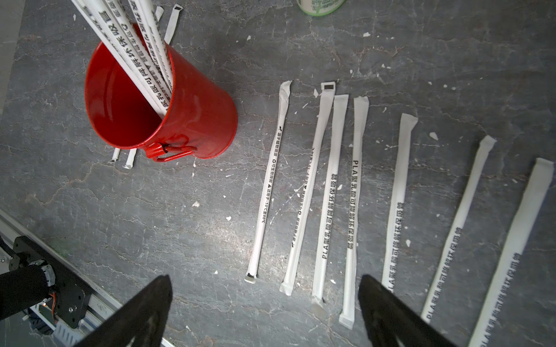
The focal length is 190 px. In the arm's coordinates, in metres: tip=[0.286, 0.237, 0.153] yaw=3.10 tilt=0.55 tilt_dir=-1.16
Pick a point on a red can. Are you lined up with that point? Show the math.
Red can: at (197, 127)
Going straight down, the gripper lands at: (299, 224)
Error right in the picture ≈ -0.085 m
Error up in the picture ≈ 0.094 m
Picture right, in the arm's axes = (cos(yaw), sin(yaw)) = (cos(3.10), sin(3.10)) = (-0.999, 0.042)
Picture up, in the arm's axes = (-sin(yaw), cos(yaw)) = (-0.042, -0.999)
Move = error right · picture right + error up · picture up = -0.085 · (-0.999, 0.042) + 0.094 · (-0.042, -0.999) = (0.081, -0.097) m
New position = tip + move = (0.286, 0.237) + (0.081, -0.097) = (0.367, 0.140) m
Distance to move = √(0.081² + (-0.097)²) = 0.126 m
Lined up (within 0.02 m)? 0.126 ≥ 0.02, so no
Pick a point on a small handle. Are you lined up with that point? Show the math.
Small handle: at (188, 149)
Going straight down, the gripper lands at: (299, 224)
Error right in the picture ≈ -0.094 m
Error up in the picture ≈ 0.074 m
Picture right, in the arm's axes = (cos(yaw), sin(yaw)) = (cos(3.10), sin(3.10)) = (-0.999, 0.042)
Picture up, in the arm's axes = (-sin(yaw), cos(yaw)) = (-0.042, -0.999)
Move = error right · picture right + error up · picture up = -0.094 · (-0.999, 0.042) + 0.074 · (-0.042, -0.999) = (0.091, -0.078) m
New position = tip + move = (0.286, 0.237) + (0.091, -0.078) = (0.377, 0.159) m
Distance to move = √(0.091² + (-0.078)²) = 0.120 m
Lined up (within 0.02 m)? 0.120 ≥ 0.02, so no
